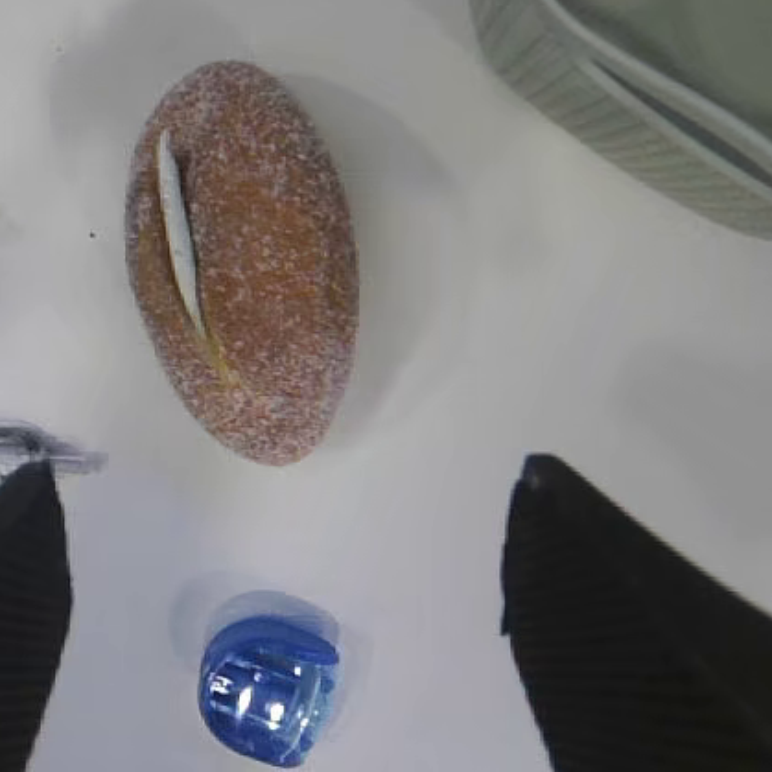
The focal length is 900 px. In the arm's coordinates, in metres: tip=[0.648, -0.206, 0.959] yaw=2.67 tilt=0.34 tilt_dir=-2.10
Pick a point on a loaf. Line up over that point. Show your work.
Loaf: pixel (262, 376)
Where the gripper would land: (263, 351)
Offset right in the image ≈ -0.001 m
Offset up in the image ≈ -0.007 m
Image right, in the arm's axes = (cos(yaw), sin(yaw)) = (cos(2.67), sin(2.67)) = (-0.891, 0.454)
Image up, in the arm's axes = (-sin(yaw), cos(yaw)) = (-0.454, -0.891)
Move = offset right × image right + offset up × image up = -0.001 × (-0.891, 0.454) + (-0.007) × (-0.454, -0.891) = (0.004, 0.006) m
New position = tip + move = (0.648, -0.206) + (0.004, 0.006) = (0.652, -0.200) m
Distance to move = √(0.004² + 0.006²) = 0.007 m
Lined up already (within 0.02 m)? 0.007 < 0.02, so yes
